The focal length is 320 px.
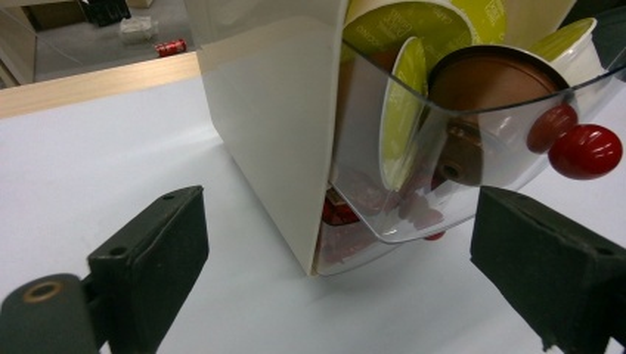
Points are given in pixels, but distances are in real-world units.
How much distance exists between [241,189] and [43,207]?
14.2 cm

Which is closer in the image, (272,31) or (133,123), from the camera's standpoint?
(272,31)

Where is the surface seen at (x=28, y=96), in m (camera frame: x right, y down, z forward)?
(-0.304, -0.086, 0.340)

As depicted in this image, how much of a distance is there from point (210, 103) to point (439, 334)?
221 mm

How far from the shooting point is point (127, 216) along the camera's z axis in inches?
9.13

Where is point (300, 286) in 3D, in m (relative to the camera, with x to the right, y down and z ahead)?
(-0.008, 0.071, 0.207)

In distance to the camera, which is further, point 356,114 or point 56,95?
point 56,95

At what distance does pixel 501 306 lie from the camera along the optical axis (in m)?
0.21

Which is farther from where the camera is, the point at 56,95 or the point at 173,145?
the point at 56,95

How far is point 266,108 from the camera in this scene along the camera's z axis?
0.474 feet

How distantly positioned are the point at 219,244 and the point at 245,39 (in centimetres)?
14.2

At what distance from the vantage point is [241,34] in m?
0.14

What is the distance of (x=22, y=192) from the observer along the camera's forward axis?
9.40 inches

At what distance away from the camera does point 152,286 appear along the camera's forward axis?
6.8cm

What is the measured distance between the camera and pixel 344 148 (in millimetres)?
109

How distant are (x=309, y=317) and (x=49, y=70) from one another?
1.76m

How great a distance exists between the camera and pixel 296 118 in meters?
0.12

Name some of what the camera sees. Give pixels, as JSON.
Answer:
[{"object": "red knob", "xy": [586, 152]}]
